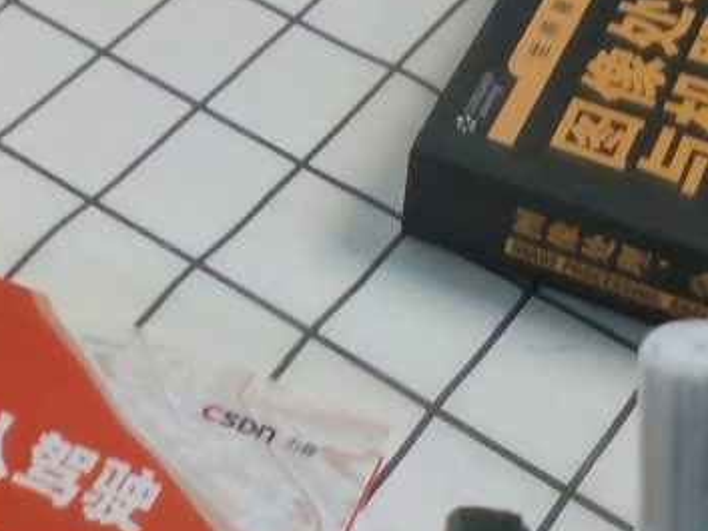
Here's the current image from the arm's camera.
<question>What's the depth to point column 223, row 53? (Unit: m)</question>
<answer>0.380</answer>
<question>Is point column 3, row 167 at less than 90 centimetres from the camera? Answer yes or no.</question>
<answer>yes</answer>
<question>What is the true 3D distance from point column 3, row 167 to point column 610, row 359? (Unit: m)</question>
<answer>0.179</answer>
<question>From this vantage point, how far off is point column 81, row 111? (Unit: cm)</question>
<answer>36.1</answer>
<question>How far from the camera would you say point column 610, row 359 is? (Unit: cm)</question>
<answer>31.6</answer>
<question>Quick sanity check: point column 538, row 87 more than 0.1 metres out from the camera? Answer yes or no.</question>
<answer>yes</answer>
